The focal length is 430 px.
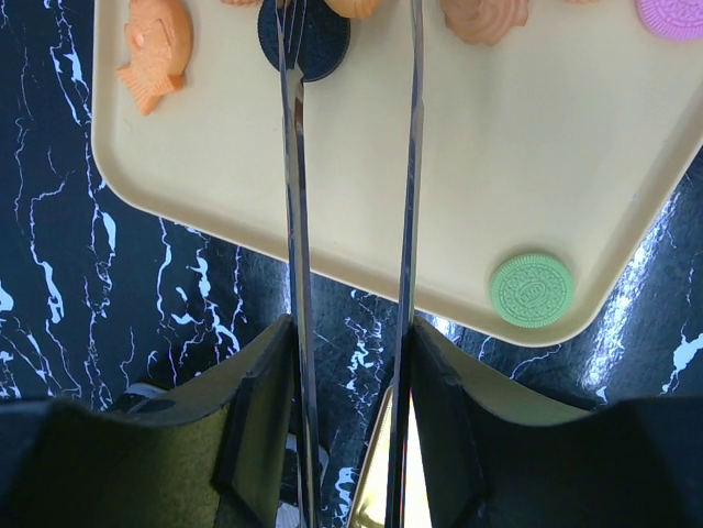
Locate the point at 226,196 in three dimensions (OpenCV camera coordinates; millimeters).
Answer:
(-78, -44, 261)

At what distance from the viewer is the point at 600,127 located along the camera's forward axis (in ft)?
0.683

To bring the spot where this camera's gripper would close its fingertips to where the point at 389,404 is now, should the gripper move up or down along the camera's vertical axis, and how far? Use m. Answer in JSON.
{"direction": "down", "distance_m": 0.074}

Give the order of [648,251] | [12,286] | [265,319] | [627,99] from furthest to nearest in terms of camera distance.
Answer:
[12,286]
[265,319]
[648,251]
[627,99]

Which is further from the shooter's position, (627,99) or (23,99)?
(23,99)

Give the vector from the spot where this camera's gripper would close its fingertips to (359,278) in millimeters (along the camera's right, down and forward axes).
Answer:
(4, -13, 110)

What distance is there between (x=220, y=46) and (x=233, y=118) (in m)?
0.037

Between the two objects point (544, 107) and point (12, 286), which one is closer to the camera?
point (544, 107)

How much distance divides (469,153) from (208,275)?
183 millimetres

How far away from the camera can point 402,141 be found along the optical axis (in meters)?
0.229

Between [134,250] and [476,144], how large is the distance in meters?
0.231

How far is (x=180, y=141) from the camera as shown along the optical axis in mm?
253

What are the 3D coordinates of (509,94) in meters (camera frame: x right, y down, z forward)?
(0.076, -0.086, 0.211)

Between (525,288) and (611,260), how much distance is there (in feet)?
0.151

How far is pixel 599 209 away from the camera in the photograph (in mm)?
222

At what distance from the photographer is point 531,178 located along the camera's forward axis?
22.3 centimetres

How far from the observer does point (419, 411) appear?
12.2cm

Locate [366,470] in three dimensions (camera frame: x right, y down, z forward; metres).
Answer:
(0.008, 0.152, 0.323)

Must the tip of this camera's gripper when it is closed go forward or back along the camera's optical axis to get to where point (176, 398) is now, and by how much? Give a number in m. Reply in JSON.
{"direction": "back", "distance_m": 0.069}

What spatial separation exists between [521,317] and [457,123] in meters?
0.114

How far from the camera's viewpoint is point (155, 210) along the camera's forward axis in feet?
0.868

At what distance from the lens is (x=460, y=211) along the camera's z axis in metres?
0.237

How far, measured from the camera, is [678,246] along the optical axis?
0.225m

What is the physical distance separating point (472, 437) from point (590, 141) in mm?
196

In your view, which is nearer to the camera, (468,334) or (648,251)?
(648,251)

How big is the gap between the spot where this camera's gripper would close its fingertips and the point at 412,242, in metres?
0.109

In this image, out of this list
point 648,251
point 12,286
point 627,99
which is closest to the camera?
point 627,99
